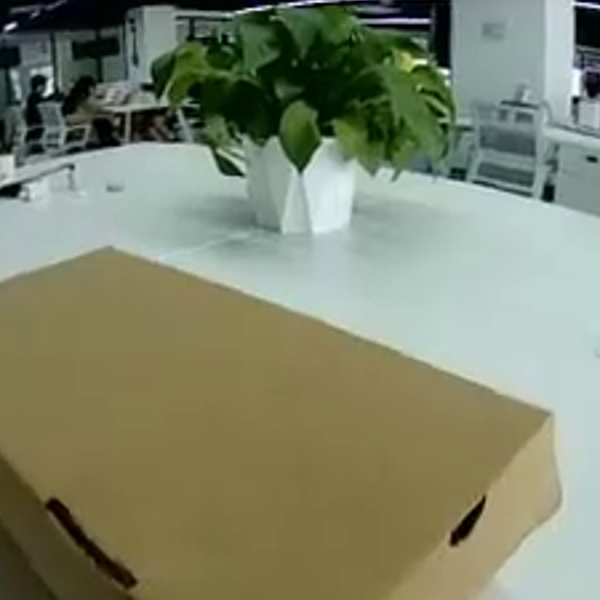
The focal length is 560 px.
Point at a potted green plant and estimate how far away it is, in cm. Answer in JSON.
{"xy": [308, 100], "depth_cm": 57.8}
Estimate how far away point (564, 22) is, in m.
3.997
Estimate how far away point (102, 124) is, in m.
5.338
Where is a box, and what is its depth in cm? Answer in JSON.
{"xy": [230, 476], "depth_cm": 14.7}
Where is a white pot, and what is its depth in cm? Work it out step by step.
Location: (297, 201)
Endpoints: (249, 186), (353, 186)
Size in pixels = 353 − 249 = 104 px
Real size ≈ 13.5 cm
Distance = focal length × real size / size in pixels = 560 × 13.5 / 104 = 72.7 cm
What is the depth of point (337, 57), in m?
0.550
